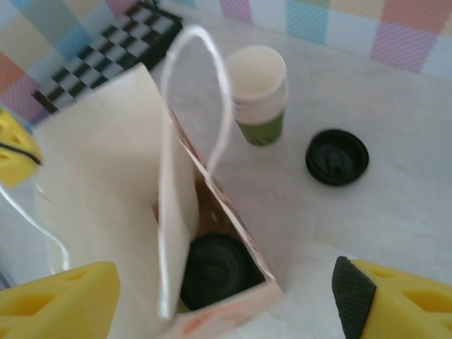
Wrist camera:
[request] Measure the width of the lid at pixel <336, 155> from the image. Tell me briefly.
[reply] Measured across, the lid at pixel <336, 155> comes to 91 mm.
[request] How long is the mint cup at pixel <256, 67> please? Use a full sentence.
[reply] Measured along its longest side, the mint cup at pixel <256, 67> is about 152 mm.
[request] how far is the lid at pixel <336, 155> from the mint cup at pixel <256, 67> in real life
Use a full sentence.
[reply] As the crow flies, the mint cup at pixel <256, 67> to the lid at pixel <336, 155> is 181 mm.
